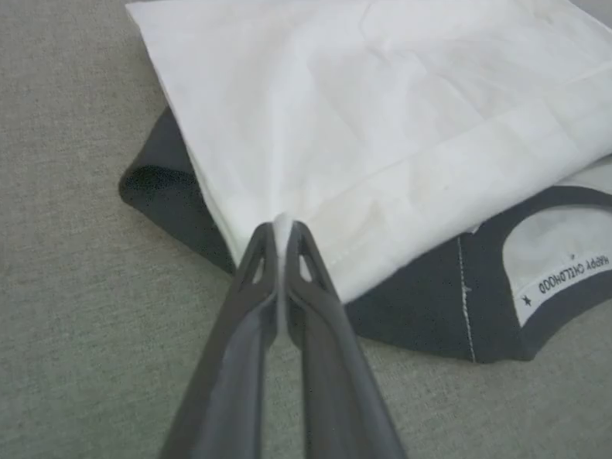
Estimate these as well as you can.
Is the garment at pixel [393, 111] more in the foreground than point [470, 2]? Yes
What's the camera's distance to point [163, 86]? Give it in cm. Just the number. 18.6
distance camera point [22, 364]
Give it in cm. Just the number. 13.1
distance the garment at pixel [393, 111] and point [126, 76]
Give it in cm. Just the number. 14.9
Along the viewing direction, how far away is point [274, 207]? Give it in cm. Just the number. 15.9
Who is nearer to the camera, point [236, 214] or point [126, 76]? point [236, 214]
